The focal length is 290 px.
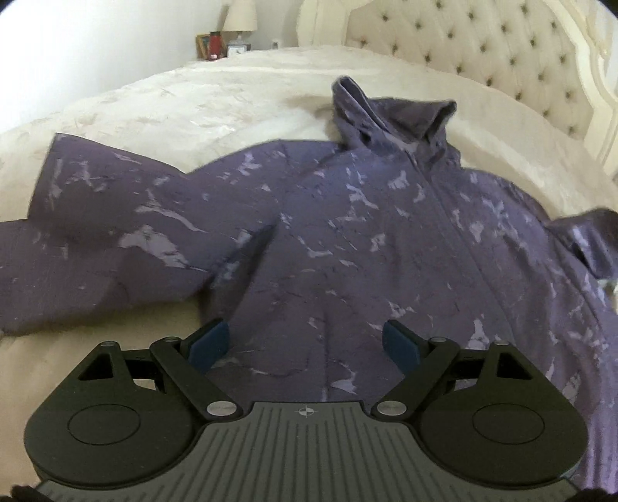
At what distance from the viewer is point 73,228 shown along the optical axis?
0.425ft

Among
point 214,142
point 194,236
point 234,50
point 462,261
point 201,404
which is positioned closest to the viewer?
point 201,404

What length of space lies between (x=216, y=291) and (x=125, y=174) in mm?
98

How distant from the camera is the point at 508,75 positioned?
786 millimetres

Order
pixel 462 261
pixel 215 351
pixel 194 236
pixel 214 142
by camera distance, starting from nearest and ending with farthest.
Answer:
pixel 215 351 → pixel 194 236 → pixel 462 261 → pixel 214 142

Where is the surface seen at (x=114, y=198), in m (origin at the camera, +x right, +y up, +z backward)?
(-0.114, 0.037, -0.143)

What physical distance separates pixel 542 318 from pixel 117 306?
0.302 metres

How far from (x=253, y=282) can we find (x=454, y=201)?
0.807 feet

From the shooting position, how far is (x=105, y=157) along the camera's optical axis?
154 mm

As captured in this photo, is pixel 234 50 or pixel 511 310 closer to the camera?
pixel 511 310

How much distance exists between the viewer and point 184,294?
0.139m

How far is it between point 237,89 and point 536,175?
0.633m

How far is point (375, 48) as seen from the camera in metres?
1.049

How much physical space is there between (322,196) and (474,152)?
0.383m

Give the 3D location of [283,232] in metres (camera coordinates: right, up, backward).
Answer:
(-0.016, 0.020, -0.203)

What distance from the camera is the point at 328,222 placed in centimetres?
22.6

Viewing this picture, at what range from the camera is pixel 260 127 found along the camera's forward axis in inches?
14.06

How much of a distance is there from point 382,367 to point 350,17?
1501 mm

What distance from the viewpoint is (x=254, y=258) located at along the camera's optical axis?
0.181 meters

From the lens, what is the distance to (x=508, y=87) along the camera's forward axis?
0.816 m

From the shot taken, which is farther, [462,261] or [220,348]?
[462,261]

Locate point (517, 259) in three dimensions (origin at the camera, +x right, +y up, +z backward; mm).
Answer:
(215, 1, -236)

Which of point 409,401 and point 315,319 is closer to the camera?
point 409,401
